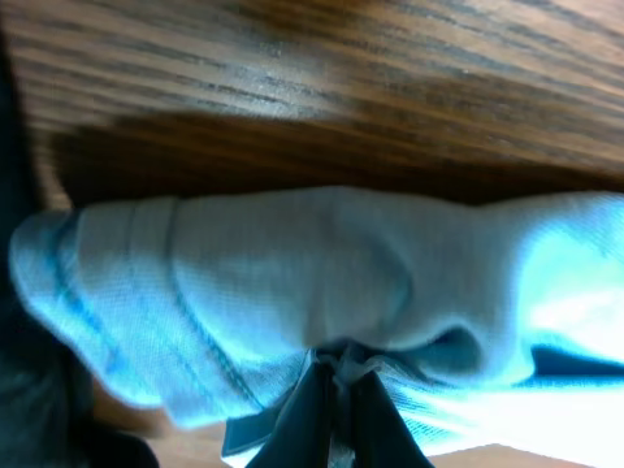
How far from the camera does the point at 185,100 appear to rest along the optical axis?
2.89 inches

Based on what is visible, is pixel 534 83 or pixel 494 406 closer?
pixel 534 83

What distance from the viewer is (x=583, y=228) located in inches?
3.02

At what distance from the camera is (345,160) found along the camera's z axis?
79 millimetres

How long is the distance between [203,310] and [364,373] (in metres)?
0.037

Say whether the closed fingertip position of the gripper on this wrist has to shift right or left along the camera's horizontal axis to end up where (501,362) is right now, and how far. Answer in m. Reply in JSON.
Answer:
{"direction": "right", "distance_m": 0.035}

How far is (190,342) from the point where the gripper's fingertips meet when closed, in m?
0.036

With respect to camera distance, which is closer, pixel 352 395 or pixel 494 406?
pixel 352 395

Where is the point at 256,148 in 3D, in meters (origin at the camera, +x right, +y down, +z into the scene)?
(-0.010, -0.016, 0.079)

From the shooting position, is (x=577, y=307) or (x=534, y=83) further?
(x=577, y=307)

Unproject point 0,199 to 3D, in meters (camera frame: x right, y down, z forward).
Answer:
(-0.057, -0.006, 0.081)

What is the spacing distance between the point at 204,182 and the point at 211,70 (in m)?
0.024

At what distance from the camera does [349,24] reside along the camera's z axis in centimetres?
6.1

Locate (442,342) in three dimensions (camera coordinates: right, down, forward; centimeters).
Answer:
(3.0, 2.5, 9.4)

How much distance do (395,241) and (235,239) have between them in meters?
0.032

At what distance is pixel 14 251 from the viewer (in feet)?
0.286

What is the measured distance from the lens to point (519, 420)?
0.355 feet

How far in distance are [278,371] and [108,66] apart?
0.072 metres

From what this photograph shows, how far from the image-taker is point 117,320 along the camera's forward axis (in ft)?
0.310

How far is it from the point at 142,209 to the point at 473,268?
0.068m

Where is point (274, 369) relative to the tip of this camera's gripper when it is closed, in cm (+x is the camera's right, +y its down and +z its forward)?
(-1.5, -0.1, 0.7)

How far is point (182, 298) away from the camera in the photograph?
9.2 centimetres

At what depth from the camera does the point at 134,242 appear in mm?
88

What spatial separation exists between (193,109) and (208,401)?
7.3 centimetres
